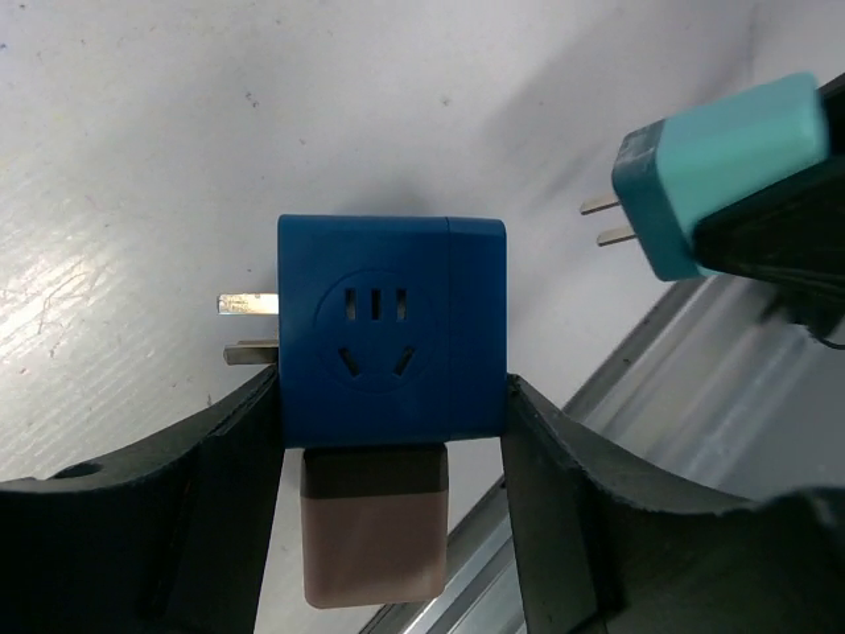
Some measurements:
### In standard image coordinates, where y grows downward, which of the blue cube socket adapter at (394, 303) or the teal plug has the larger y value?
the blue cube socket adapter

### Rotating the image by a full turn, which half holds the teal plug, left or right?
right

### Suppose a robot labels objects in order along a horizontal pass, and the teal plug gets an earlier label than the blue cube socket adapter. Did it start at the left or right?
right

